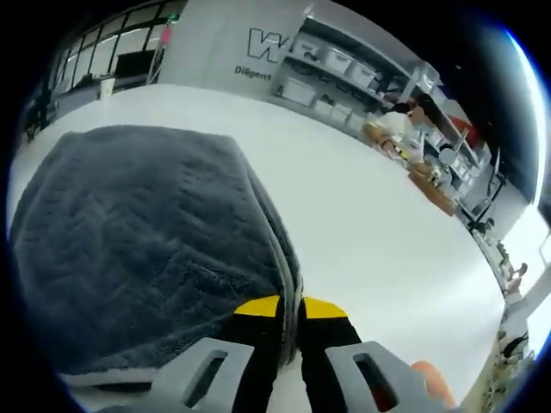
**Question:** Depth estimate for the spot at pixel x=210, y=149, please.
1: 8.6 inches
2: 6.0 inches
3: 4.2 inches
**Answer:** 1

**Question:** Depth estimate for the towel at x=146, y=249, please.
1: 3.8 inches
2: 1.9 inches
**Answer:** 1

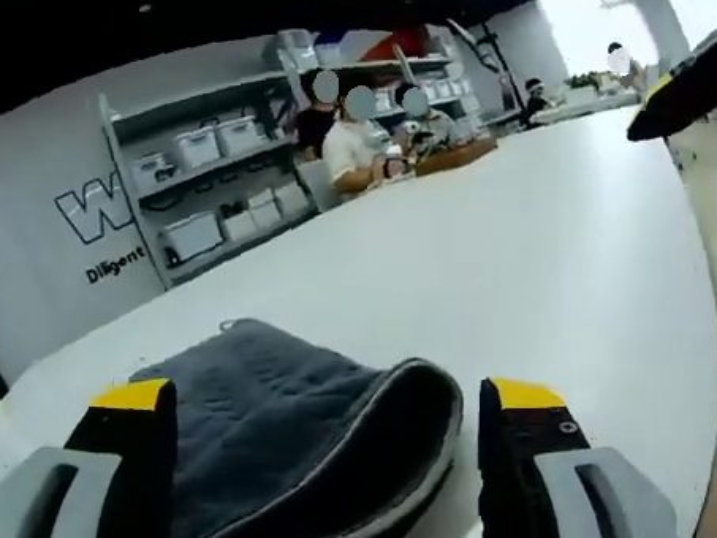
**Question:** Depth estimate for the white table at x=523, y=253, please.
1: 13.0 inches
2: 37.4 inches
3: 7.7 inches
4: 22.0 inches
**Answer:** 1

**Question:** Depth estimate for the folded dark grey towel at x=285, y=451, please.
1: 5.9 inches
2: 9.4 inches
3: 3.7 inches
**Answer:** 1

